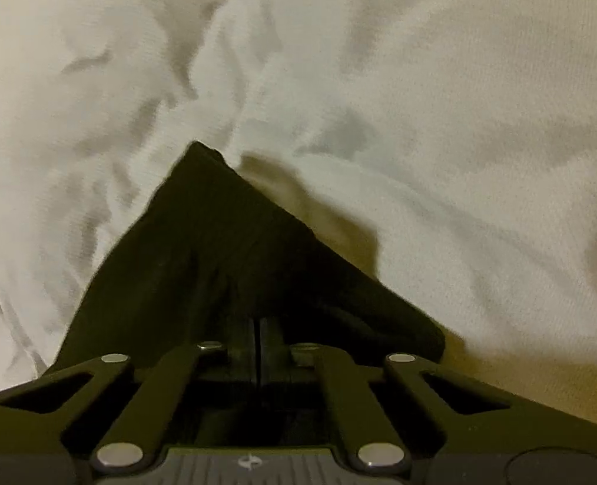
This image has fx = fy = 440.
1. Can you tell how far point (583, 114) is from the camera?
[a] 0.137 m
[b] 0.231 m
[a]
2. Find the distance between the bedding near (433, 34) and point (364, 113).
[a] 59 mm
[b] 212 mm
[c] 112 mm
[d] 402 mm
[a]
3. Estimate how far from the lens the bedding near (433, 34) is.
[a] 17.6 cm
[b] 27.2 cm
[a]
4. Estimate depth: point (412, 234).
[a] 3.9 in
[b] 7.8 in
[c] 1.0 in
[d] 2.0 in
[b]
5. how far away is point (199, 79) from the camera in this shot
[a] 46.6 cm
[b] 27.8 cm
[b]
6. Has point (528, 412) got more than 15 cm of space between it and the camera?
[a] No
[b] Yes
[a]
